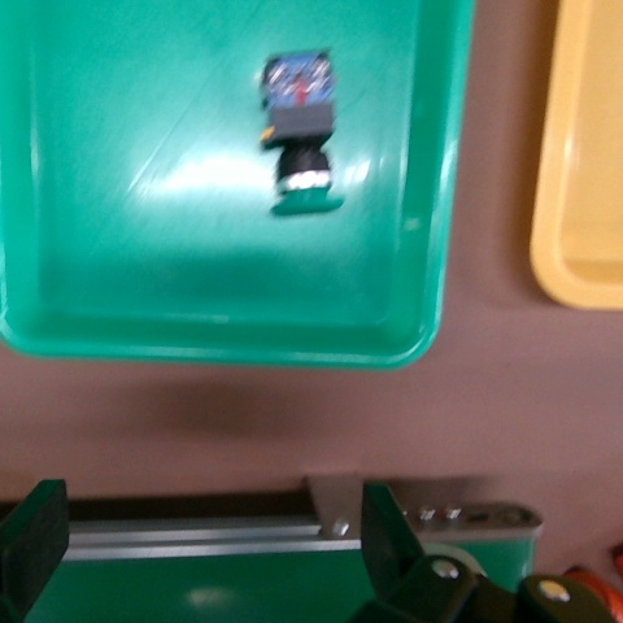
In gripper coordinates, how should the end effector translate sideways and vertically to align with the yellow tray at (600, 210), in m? right by 0.216m, then up by 0.104m
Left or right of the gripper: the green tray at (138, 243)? left
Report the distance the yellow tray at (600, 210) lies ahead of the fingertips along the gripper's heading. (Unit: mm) 139mm
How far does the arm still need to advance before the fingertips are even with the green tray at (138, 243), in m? 0.141m
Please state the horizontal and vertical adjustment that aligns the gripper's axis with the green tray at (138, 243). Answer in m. left by 0.055m, then up by 0.085m
